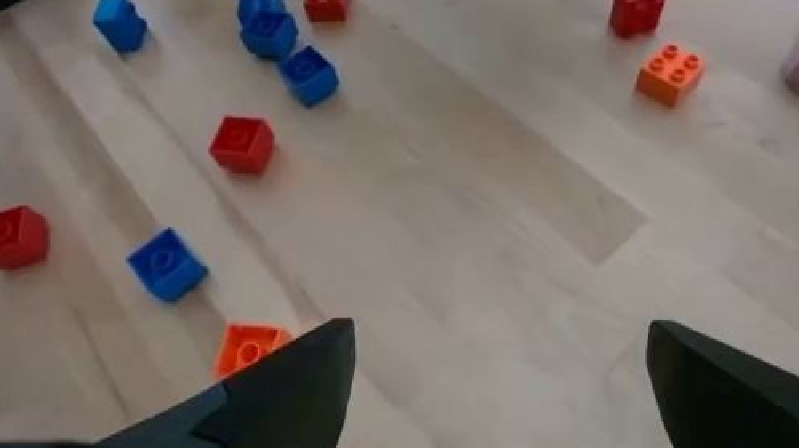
Query: How far across, left or right, is the red block near [10, 237] from the jaws? Round it. Spell it out.
Result: left: thirty centimetres
Query: Under 14 centimetres from my fingertips to the small blue square block near [167, 268]?
Result: no
Query: Would the red block near [10, 237] remain out ahead of the end effector after it moves 13 centimetres forward?
Result: yes
